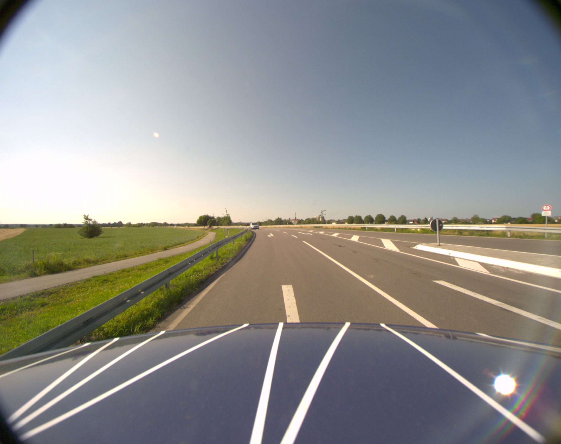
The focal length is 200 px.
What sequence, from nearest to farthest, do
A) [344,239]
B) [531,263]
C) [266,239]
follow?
1. [531,263]
2. [344,239]
3. [266,239]

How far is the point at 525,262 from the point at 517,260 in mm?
346

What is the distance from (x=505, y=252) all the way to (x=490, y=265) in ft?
12.6

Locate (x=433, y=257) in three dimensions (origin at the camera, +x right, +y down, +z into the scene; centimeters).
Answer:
(606, 133, 786)

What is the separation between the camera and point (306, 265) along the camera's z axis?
7.28 metres

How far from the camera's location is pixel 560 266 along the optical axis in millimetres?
5426

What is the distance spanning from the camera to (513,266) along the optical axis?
573 cm

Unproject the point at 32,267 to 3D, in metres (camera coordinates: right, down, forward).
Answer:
(-13.07, 2.28, 10.34)

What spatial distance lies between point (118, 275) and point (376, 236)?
687 inches

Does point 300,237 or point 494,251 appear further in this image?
point 300,237

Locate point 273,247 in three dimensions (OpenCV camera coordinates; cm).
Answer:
(-49, 146, 1224)

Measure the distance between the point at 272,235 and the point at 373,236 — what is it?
10.4 meters

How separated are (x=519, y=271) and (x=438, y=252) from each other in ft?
9.45

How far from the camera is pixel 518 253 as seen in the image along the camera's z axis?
7.86m

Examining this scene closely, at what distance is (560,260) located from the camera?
22.0 ft

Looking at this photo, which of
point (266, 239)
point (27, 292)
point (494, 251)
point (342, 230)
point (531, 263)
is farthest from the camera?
point (342, 230)

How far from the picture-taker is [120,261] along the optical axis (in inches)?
591

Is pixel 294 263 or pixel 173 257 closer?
pixel 294 263

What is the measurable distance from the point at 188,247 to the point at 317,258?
73.3 ft

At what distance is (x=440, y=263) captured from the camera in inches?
273

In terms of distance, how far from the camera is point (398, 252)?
30.1 ft

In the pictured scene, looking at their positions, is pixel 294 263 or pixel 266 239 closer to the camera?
pixel 294 263

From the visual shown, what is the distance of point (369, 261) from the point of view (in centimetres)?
751
